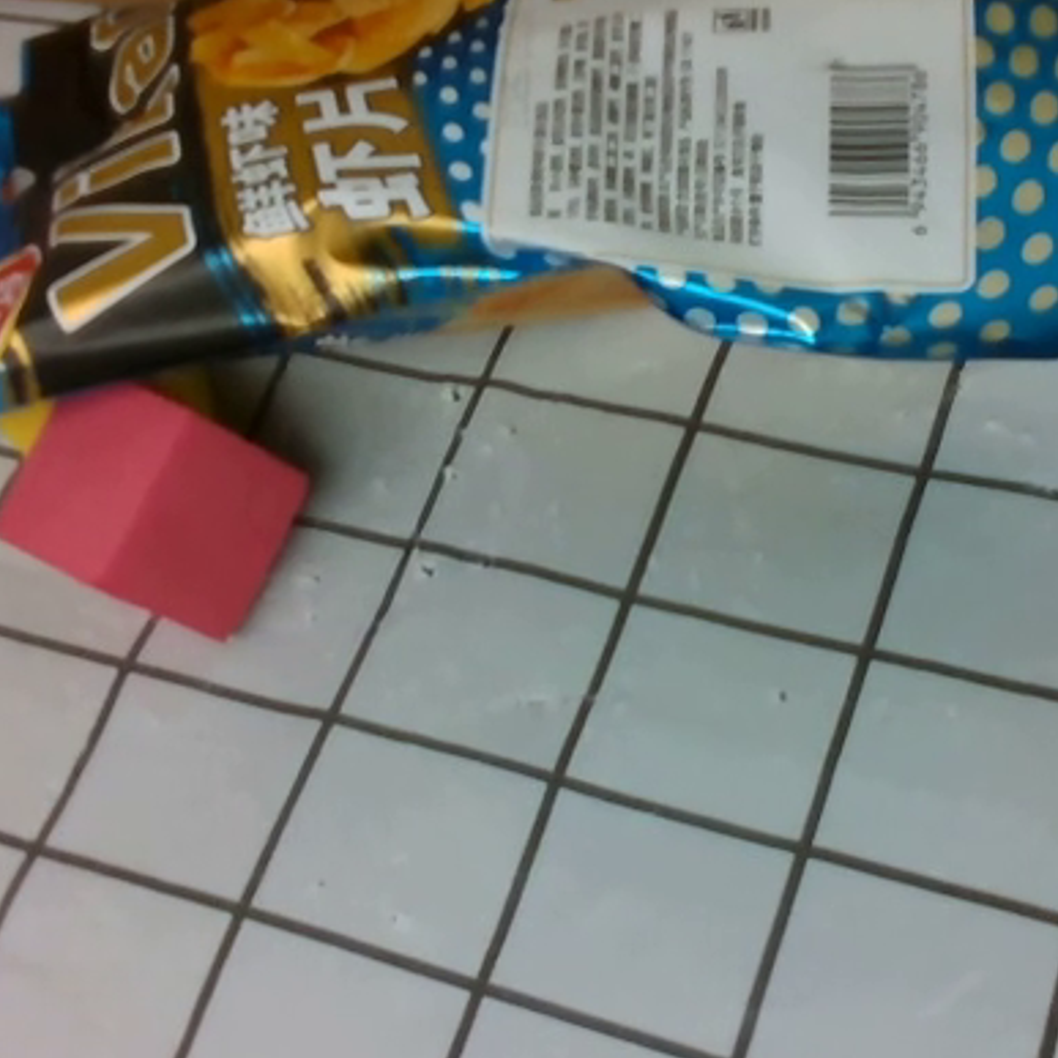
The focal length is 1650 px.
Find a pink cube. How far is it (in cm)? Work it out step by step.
Location: (138, 496)
Endpoints: (109, 590), (196, 417)
Size in the image = sqrt((196 - 109)**2 + (590 - 417)**2) = 194 px
True size ~ 3.4 cm
Distance from the camera = focal length * true size / size in the image = 1650 * 3.4 / 194 = 28.9 cm
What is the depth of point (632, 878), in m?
0.290
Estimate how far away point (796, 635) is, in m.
0.305
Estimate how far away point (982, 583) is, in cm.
30.3
